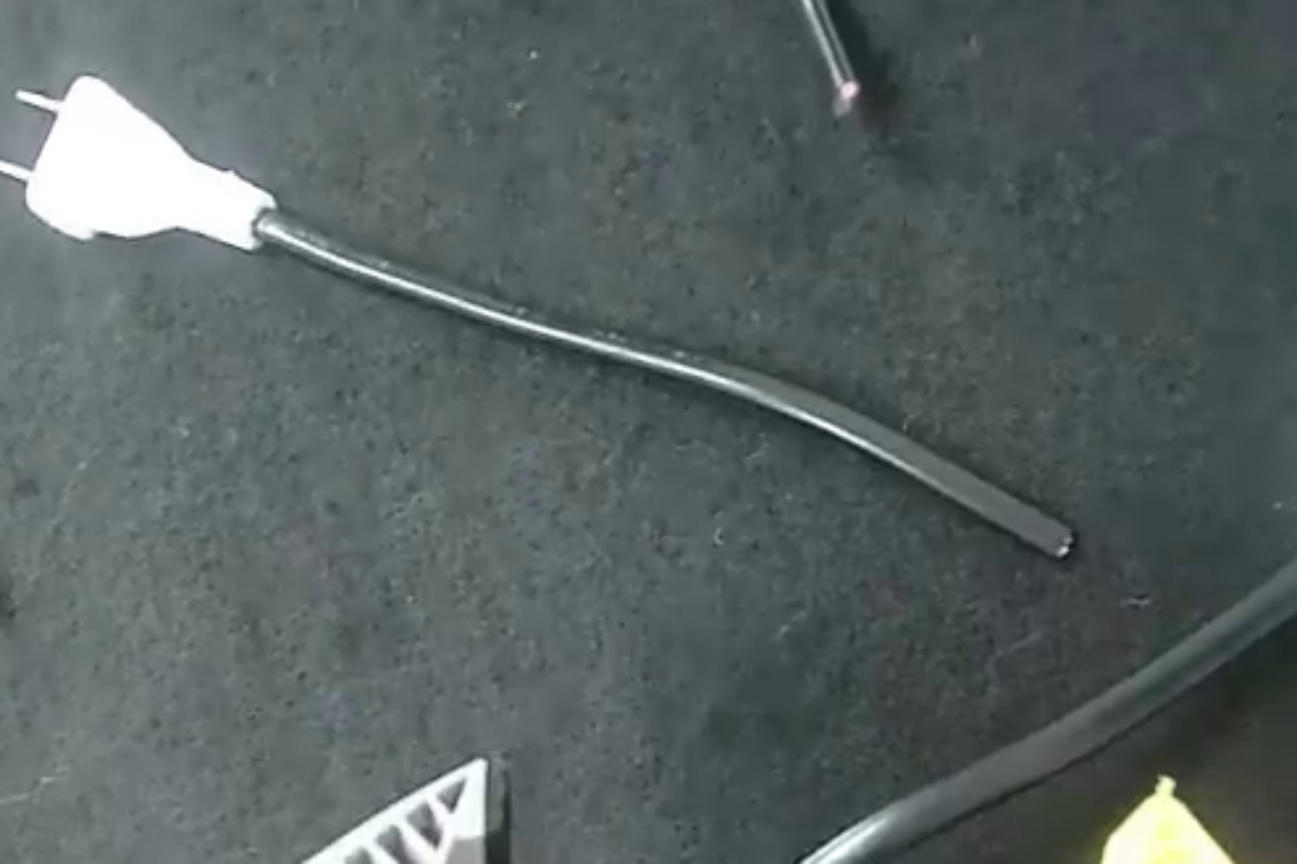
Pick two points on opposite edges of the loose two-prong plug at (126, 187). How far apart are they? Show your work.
True span ≈ 2.0 cm
Edges: (93, 237), (164, 133)
Apparent span = √((164 − 93)² + (237 − 133)²) = 126 px
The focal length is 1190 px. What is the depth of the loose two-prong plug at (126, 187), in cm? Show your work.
Distance from the camera = focal length × true span ÷ apparent span = 1190 × 2.0 ÷ 126 = 18.9 cm
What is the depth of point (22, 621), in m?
0.19
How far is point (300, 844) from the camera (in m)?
0.17
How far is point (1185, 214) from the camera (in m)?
0.15
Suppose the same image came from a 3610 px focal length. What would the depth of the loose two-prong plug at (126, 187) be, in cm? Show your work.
Distance from the camera = focal length × true span ÷ apparent span = 3610 × 2.0 ÷ 126 = 57.3 cm
